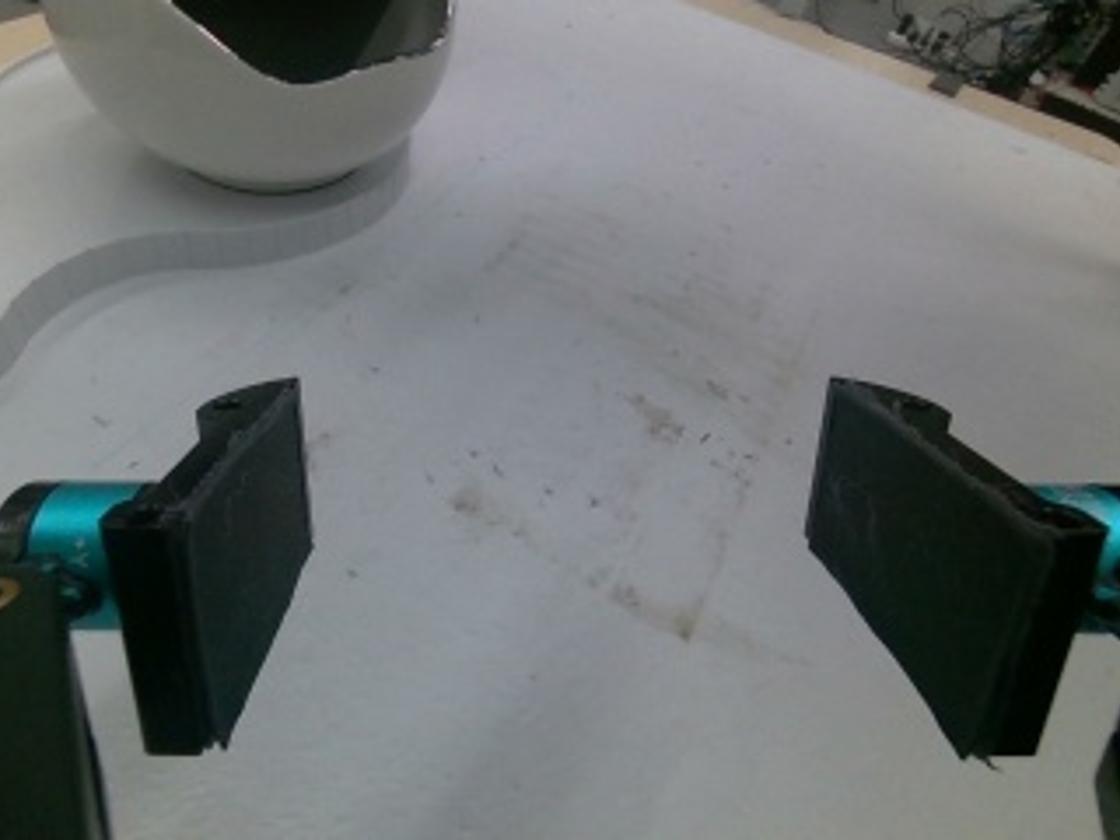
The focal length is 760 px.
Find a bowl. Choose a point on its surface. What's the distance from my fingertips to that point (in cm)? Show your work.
Where the fingertips would meet: pixel (558, 470), depth ~ 11.4 cm
Bowl: pixel (267, 92), depth ~ 22.8 cm
Ahead = object depth - fingertip depth = 22.8 - 11.4 = 11.4 cm
Right of the fingertips ~ -7.8 cm
Down from the fingertips ~ -10.6 cm
Straight-line distance = sqrt(ahead**2 + right**2 + down**2) = sqrt(11.4**2 + (-7.8)**2 + (-10.6)**2) = 17.4 cm
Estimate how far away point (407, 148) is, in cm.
33.9
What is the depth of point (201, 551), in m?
0.073
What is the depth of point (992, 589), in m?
0.074
